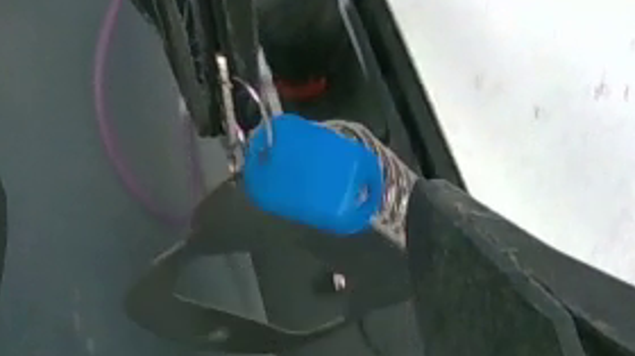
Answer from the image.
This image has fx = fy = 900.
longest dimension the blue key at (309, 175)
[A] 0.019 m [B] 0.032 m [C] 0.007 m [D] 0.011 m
B
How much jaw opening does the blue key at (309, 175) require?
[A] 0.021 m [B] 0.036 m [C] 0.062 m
A
